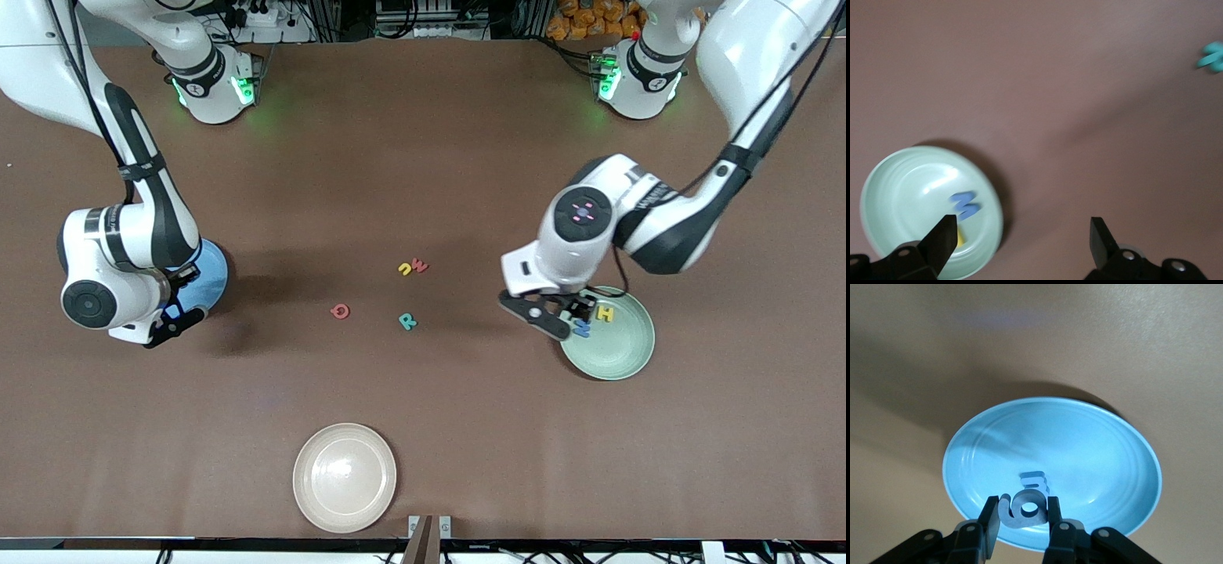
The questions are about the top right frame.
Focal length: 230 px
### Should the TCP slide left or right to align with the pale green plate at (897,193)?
left

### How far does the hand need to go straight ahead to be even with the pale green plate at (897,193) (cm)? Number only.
16.3

